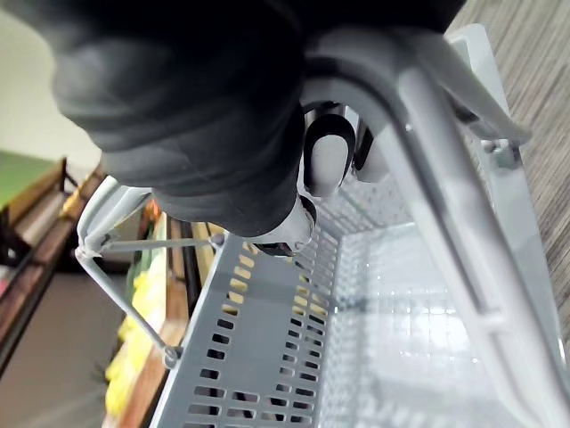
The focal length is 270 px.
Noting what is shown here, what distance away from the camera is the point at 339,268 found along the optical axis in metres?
0.376

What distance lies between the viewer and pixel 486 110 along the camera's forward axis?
0.082m

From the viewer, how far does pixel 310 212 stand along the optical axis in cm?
11.9

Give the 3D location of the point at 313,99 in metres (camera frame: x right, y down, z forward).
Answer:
(0.009, -0.031, 0.067)

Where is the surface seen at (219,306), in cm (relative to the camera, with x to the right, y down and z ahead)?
(-5.5, 7.7, 25.4)

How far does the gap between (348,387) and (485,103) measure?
32.0cm

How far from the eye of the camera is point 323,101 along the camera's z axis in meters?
0.069

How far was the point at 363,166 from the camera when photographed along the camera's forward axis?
0.103 m

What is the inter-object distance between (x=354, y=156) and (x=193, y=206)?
6.1 cm

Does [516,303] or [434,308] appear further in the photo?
[434,308]

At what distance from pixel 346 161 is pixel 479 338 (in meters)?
0.065

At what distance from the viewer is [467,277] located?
0.065 metres

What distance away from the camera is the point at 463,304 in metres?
0.070

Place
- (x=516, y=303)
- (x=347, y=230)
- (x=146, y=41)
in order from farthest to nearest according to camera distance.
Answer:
(x=347, y=230) > (x=516, y=303) > (x=146, y=41)

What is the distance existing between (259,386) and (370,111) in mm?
285

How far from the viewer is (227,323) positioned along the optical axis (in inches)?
10.58

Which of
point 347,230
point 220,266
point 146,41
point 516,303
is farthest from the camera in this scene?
point 347,230

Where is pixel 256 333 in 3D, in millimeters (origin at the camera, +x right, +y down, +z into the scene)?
(-22, 113, 277)

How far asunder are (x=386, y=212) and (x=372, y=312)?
126 millimetres

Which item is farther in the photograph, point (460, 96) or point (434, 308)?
point (434, 308)

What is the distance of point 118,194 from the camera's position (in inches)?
4.83

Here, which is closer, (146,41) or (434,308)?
(146,41)
